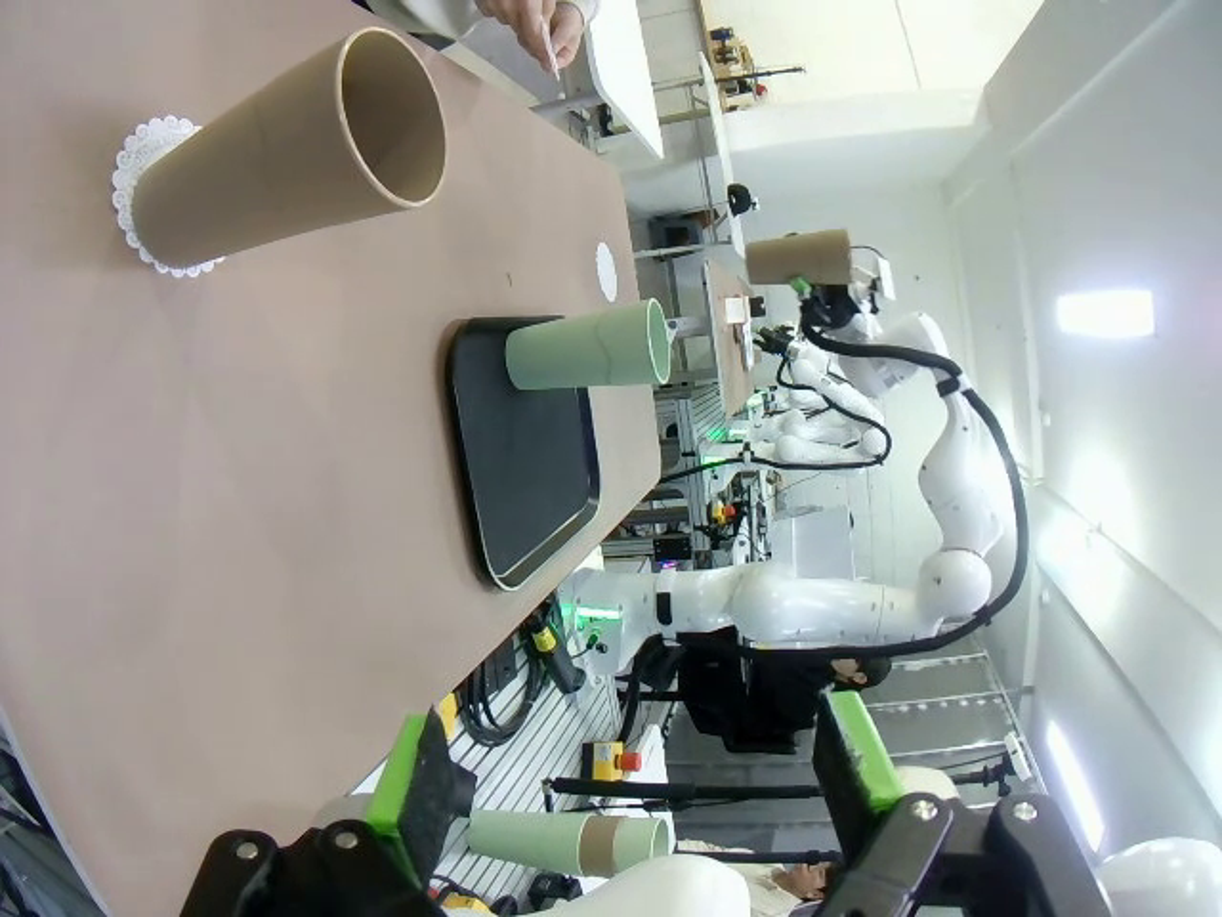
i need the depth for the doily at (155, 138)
0.294 meters
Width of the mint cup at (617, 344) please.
0.070 meters
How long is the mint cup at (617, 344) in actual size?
0.169 meters
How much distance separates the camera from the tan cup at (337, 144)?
0.236 meters
